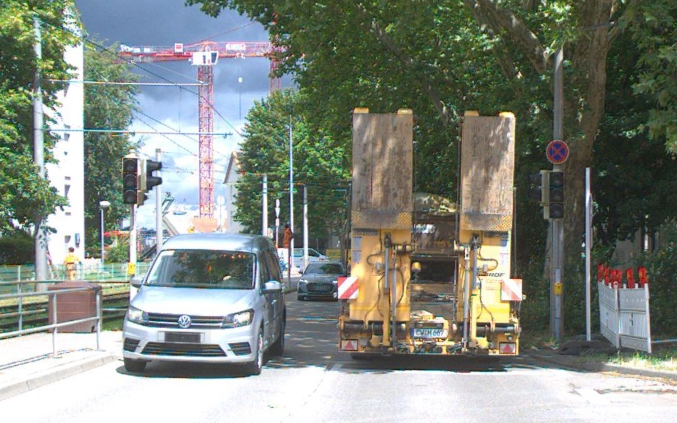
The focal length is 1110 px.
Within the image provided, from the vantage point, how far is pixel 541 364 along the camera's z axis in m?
16.1

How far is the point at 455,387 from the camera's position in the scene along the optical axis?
43.2 feet

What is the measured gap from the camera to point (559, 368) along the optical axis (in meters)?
15.4

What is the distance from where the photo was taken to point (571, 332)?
20372 mm

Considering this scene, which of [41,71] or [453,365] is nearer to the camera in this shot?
[453,365]

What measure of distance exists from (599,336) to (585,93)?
5.82 metres

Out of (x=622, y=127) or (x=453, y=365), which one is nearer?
(x=453, y=365)

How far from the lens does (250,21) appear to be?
35.1m

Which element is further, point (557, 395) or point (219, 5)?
point (219, 5)

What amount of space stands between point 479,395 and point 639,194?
16.2 meters

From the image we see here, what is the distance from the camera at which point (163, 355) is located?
593 inches

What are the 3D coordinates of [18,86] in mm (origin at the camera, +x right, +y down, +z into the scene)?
(-11699, -4343, 42366)

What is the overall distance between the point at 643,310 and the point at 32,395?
12.0 metres

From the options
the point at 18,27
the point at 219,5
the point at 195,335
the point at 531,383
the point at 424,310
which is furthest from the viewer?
the point at 18,27

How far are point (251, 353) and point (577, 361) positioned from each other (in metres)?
5.07

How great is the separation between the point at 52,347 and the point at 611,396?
880 centimetres

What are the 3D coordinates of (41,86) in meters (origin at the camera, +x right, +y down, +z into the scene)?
(-10.75, -4.29, 41.84)

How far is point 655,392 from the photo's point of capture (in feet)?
41.2

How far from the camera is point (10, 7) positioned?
4176cm

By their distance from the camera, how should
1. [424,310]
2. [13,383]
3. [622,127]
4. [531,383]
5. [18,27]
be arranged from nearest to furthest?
1. [13,383]
2. [531,383]
3. [424,310]
4. [622,127]
5. [18,27]

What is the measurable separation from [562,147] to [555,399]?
896 cm

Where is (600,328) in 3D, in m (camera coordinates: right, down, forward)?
(4.88, 2.07, 20.40)

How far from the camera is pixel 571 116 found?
23692 mm
